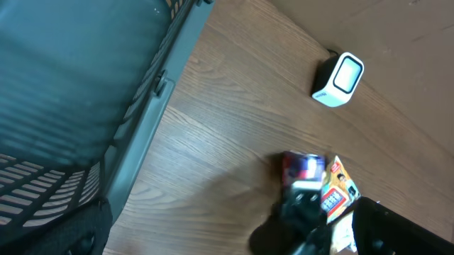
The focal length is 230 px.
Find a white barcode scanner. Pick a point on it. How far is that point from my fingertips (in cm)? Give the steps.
Where the fingertips would meet: pixel (225, 209), depth ≈ 9.5 cm
White barcode scanner: pixel (341, 70), depth ≈ 57.4 cm
Ahead = object depth − fingertip depth = 57.4 − 9.5 = 47.9 cm
Right of the fingertips ≈ 28.5 cm
Down from the fingertips ≈ -17.8 cm
Total distance = √(ahead² + right² + down²) = √(47.9² + 28.5² + (-17.8)²) = 58.5 cm
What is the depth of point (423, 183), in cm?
82.3
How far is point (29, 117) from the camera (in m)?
0.351
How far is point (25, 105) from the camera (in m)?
0.350
